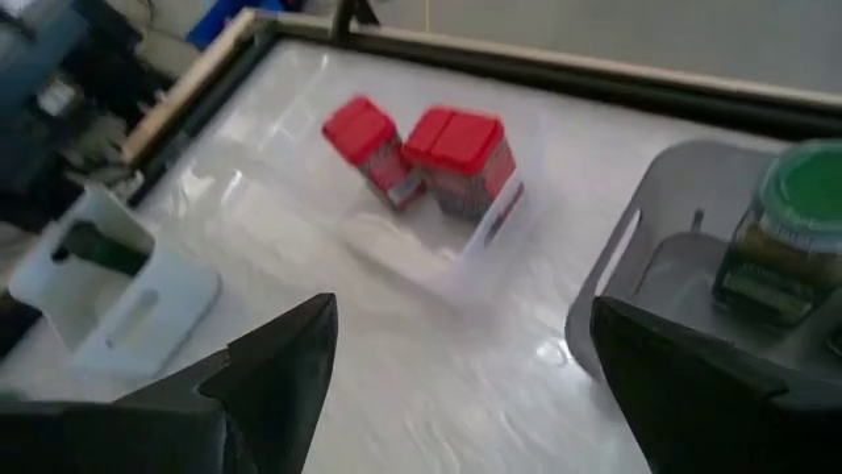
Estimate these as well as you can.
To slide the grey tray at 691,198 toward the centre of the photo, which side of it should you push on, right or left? right
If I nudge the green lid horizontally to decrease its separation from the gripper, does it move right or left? left
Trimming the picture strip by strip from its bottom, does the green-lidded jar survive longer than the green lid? no
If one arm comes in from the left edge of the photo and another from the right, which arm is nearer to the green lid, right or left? right
